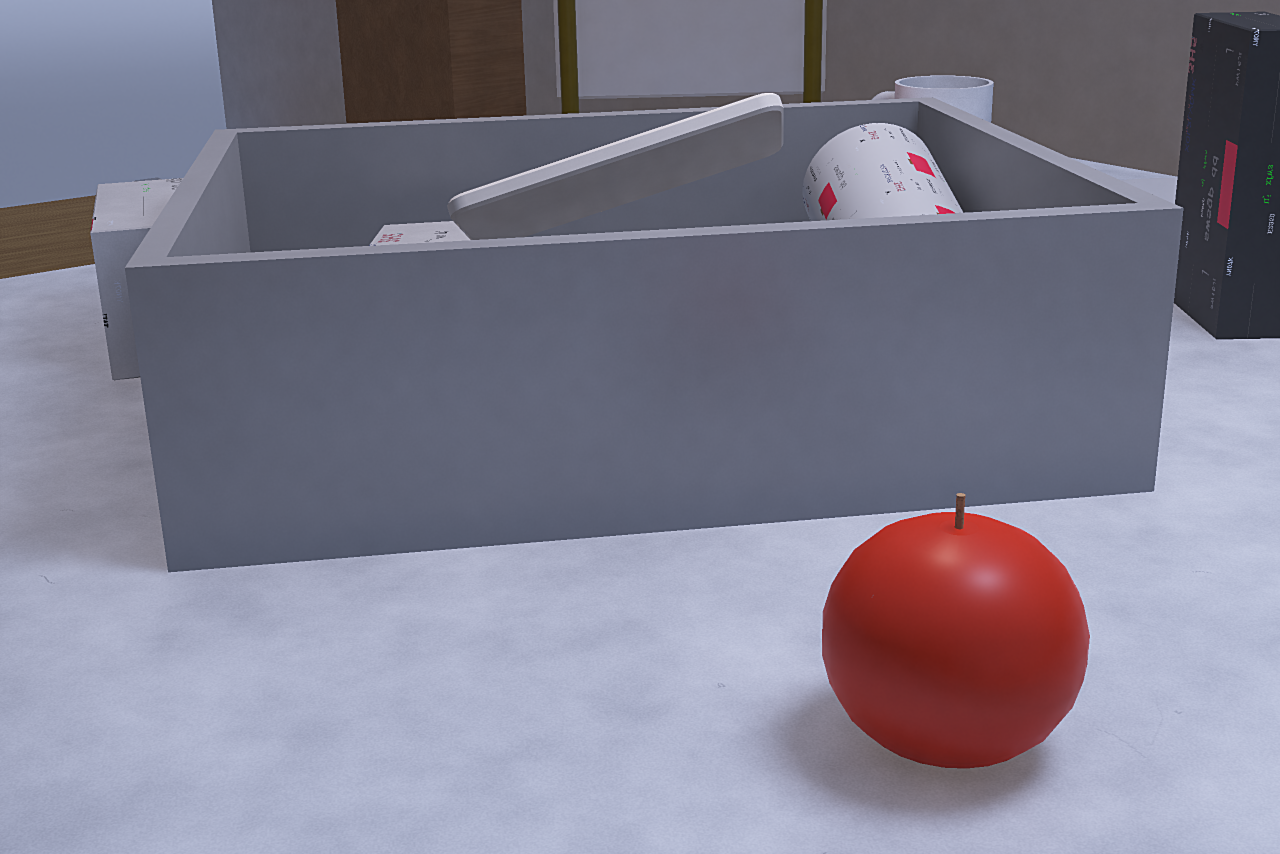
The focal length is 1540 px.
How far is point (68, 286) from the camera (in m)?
0.99
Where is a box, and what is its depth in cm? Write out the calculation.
Location: (1231, 177)
Edges: (1227, 12), (1227, 338)
Size in the image = 338 - 12 = 326 px
Actual size ~ 17.3 cm
Distance from the camera = focal length * actual size / size in the image = 1540 * 17.3 / 326 = 81.7 cm
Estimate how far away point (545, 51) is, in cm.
426.8
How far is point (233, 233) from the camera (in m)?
0.77
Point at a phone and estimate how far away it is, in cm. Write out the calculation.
Location: (623, 171)
Edges: (458, 226), (783, 118)
Size in the image = sqrt((783 - 458)**2 + (226 - 118)**2) = 342 px
Actual size ~ 14.7 cm
Distance from the camera = focal length * actual size / size in the image = 1540 * 14.7 / 342 = 66.2 cm
